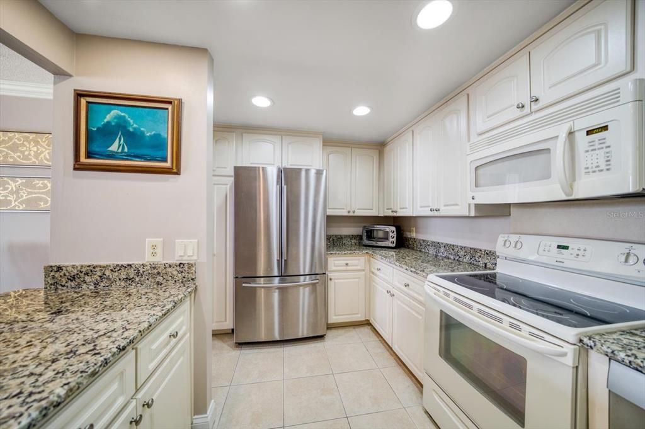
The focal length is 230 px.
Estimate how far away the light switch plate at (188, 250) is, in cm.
133.8
